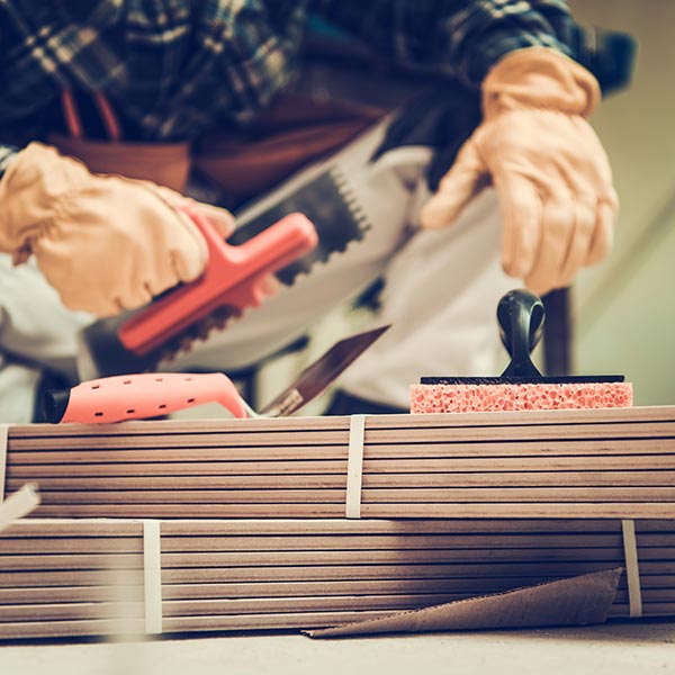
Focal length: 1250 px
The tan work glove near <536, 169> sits 1.20 m from the camera.
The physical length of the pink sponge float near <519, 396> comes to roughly 0.16 m.
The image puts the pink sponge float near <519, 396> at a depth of 0.91 m.
